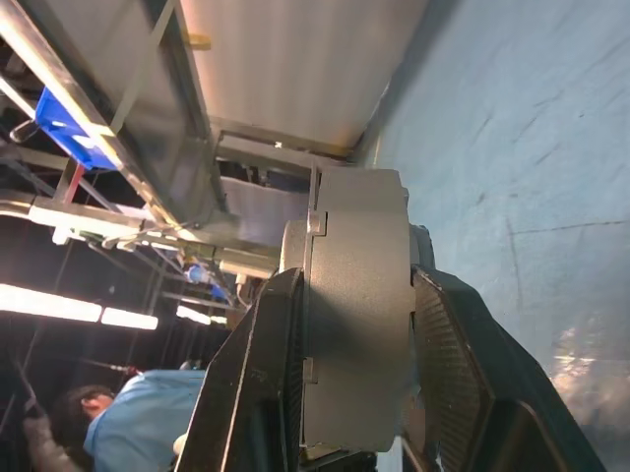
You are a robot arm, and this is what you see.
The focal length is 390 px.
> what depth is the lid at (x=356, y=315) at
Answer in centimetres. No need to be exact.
Depth: 9 centimetres.
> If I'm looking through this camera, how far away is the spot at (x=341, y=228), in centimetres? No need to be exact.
It's about 10 centimetres away.
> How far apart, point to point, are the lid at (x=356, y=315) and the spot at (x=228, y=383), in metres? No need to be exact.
roughly 0.04 metres
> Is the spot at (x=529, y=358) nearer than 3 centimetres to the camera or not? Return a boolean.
False
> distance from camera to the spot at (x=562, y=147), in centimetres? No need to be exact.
I'd estimate 20 centimetres.
